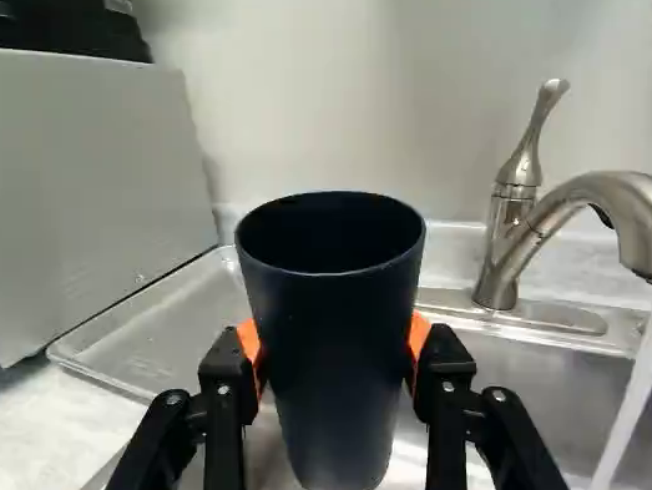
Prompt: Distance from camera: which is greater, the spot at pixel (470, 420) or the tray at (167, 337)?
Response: the tray at (167, 337)

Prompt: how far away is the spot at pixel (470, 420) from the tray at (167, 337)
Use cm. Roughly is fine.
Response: approx. 38 centimetres

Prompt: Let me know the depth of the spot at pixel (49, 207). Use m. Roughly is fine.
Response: approx. 0.33 metres

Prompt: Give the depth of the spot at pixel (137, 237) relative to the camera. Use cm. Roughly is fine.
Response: approx. 43 centimetres

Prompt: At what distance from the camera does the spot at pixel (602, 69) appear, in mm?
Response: approx. 352 millimetres

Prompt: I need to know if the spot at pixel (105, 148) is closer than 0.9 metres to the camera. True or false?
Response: true

